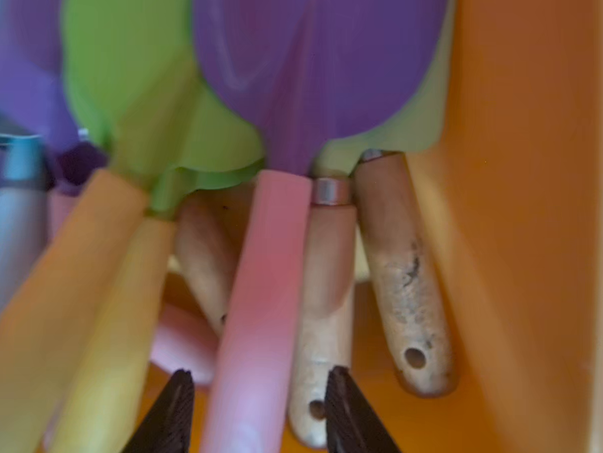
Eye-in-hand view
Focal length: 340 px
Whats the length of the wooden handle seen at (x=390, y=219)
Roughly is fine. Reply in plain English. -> About 3in, I think.
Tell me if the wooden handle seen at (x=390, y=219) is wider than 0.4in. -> Yes
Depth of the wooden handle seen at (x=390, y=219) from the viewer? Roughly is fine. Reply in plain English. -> Roughly 5in.
